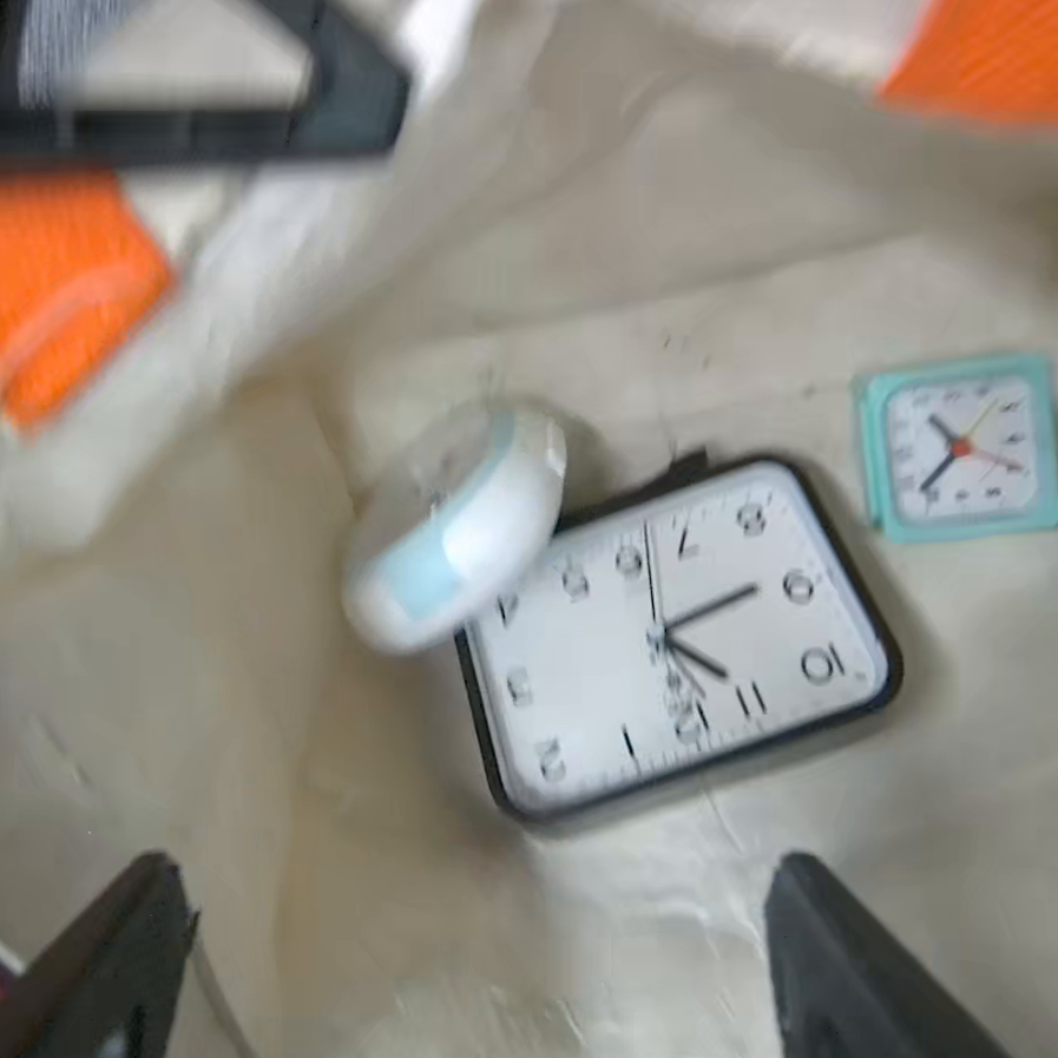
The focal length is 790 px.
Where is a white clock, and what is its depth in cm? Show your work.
Location: (691, 637)
Edge pixels: (471, 698), (851, 569)
Size in the image = √((851 − 471)² + (698 − 569)²) = 401 px
Real size ≈ 15.0 cm
Depth = focal length × real size / size in the image = 790 × 15.0 / 401 = 29.6 cm
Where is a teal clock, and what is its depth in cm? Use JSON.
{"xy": [959, 426], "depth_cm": 30.4}
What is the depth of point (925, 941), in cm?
25.4
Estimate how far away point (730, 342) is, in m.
0.340
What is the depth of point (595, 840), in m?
0.289
